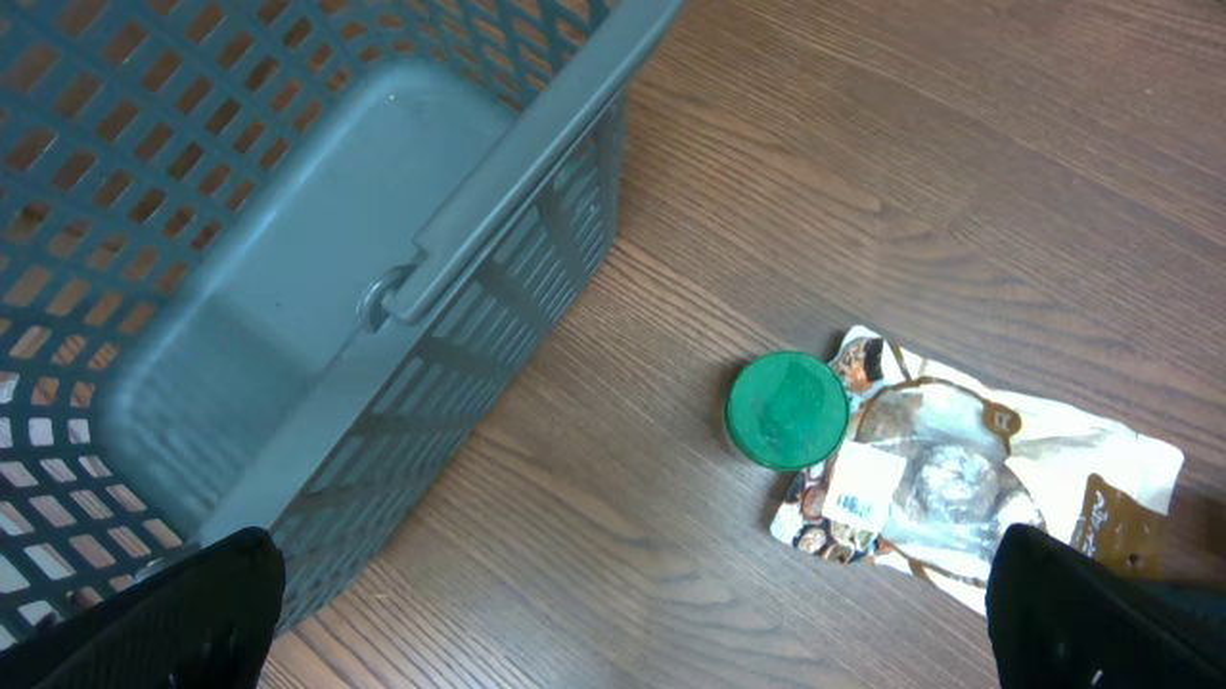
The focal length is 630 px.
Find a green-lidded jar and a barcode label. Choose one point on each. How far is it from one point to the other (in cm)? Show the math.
Green-lidded jar: pixel (786, 412), depth ≈ 34.4 cm
Barcode label: pixel (866, 467), depth ≈ 41.0 cm
Offset across the image ≈ 8.4 cm
Depth offset = 41.0 - 34.4 = 6.6 cm
Straight-line distance = sqrt(offset across the image^2 + depth offset^2) = sqrt(8.4^2 + 6.6^2) = 10.7 cm
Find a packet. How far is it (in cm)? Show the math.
Location: (968, 460)
Opposite edges: (948, 592), (1022, 395)
Size in pixels = sqrt((1022 - 948)^2 + (592 - 395)^2) = 210 px
Physical size ≈ 13.8 cm
Distance from the camera = focal length * physical size / size in pixels = 630 * 13.8 / 210 = 41.4 cm
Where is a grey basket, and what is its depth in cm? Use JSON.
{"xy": [309, 188], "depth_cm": 44.4}
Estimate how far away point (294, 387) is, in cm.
42.3
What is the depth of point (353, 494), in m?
0.270
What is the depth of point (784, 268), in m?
0.440
